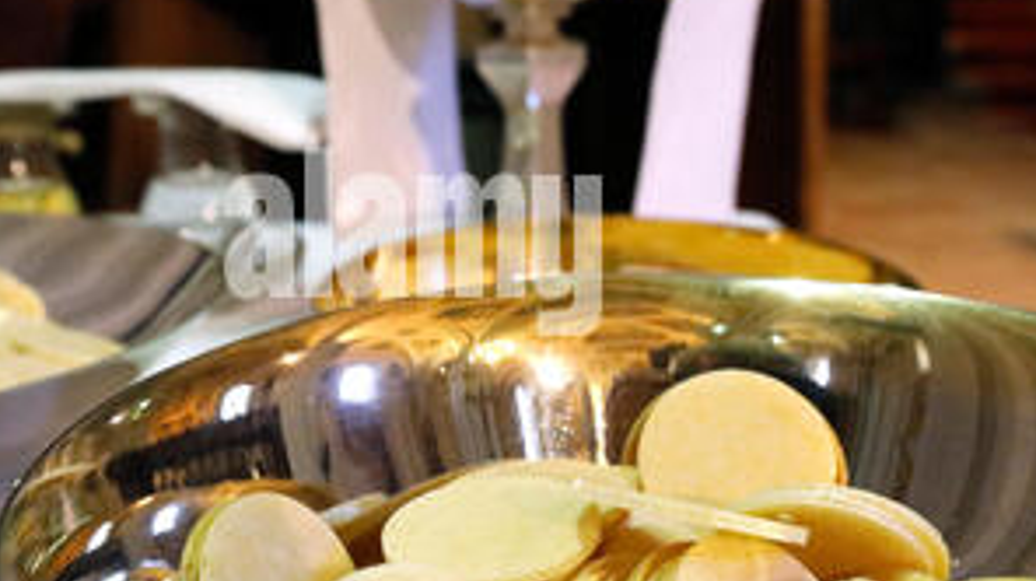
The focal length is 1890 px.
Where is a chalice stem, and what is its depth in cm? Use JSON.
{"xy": [533, 99], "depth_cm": 64.7}
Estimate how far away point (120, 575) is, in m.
0.362
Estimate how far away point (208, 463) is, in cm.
38.3
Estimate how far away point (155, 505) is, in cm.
37.4
